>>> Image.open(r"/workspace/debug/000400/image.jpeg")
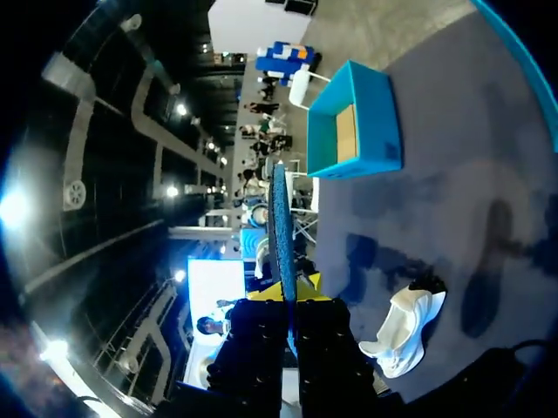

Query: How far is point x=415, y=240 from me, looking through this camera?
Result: 1.2 ft
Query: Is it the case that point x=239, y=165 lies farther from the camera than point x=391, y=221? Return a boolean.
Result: True
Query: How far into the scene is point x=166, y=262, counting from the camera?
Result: 16.7 ft
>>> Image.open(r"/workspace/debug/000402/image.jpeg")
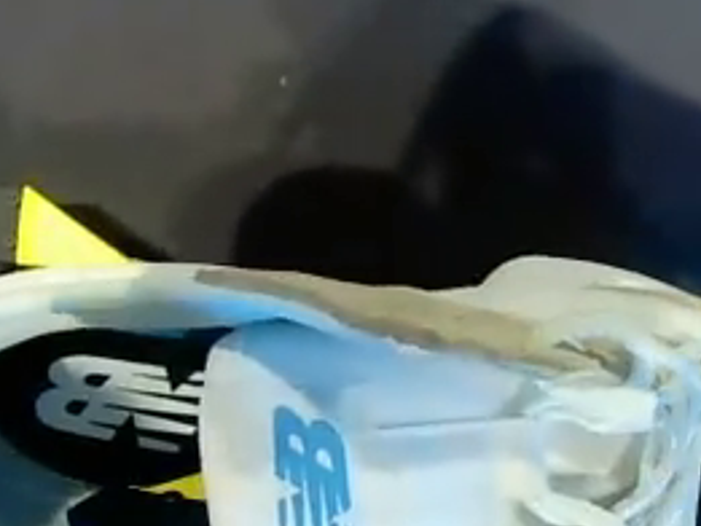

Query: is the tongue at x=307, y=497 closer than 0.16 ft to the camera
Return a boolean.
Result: False
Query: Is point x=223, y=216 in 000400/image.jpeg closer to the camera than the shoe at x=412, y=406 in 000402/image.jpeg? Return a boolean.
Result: False
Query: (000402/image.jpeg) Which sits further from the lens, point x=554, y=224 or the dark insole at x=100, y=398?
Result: Point x=554, y=224
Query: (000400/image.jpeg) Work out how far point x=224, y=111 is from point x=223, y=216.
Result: 14.1 ft
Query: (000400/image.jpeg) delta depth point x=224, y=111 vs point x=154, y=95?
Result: 8.6 ft
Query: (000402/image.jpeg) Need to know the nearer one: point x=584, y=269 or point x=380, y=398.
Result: Point x=380, y=398
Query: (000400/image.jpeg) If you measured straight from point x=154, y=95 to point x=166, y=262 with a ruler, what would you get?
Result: 18.4 ft
